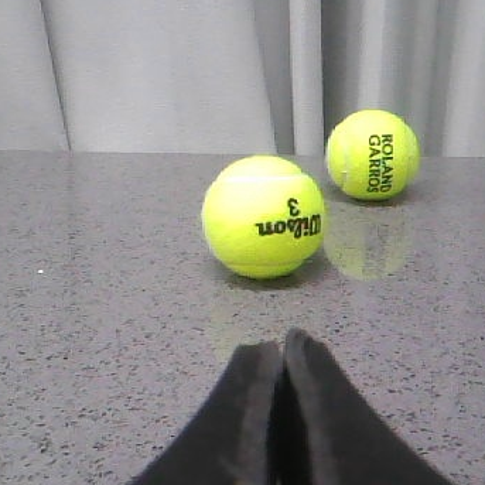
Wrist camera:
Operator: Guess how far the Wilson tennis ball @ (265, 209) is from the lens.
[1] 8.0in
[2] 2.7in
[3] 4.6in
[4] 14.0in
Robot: 4
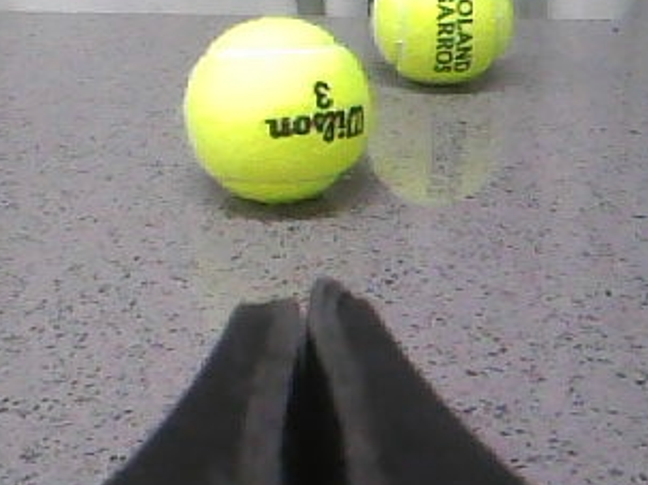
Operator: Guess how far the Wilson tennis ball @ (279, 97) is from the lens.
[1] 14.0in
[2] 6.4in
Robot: 1
